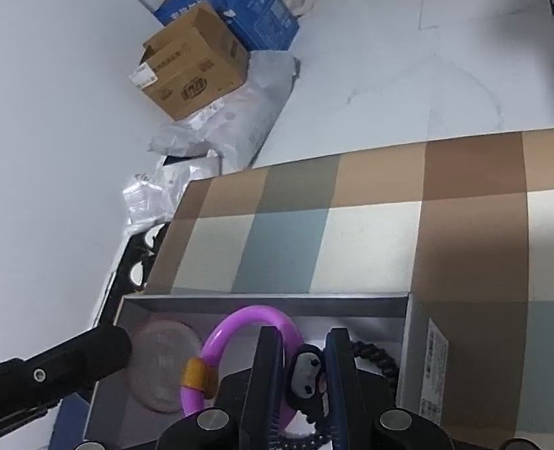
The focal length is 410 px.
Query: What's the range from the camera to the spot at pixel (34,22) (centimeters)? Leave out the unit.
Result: 85.5
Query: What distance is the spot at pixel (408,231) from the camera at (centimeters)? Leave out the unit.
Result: 22.3
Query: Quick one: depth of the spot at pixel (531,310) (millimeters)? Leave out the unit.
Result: 160
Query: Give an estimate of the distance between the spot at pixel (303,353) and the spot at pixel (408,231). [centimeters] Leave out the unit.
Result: 12.8
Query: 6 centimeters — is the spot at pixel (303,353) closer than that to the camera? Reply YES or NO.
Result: NO
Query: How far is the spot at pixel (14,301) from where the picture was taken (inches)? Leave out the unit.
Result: 33.3
